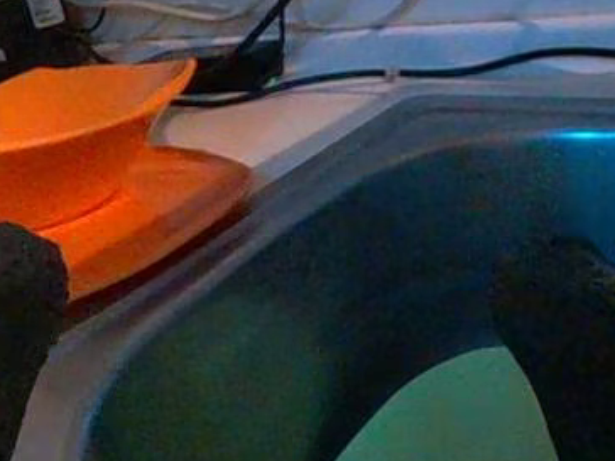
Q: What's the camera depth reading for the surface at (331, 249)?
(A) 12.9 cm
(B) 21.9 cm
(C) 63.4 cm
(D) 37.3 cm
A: (D) 37.3 cm
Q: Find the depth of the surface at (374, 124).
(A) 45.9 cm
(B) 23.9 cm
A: (A) 45.9 cm
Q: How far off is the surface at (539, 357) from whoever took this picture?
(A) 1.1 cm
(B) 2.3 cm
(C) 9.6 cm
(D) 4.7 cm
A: (C) 9.6 cm
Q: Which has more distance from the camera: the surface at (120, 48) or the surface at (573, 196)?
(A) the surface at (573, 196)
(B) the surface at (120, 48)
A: (B) the surface at (120, 48)
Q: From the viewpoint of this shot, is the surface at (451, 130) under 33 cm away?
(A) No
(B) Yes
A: (A) No
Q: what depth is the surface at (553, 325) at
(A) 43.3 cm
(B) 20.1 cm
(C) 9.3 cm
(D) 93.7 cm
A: (C) 9.3 cm
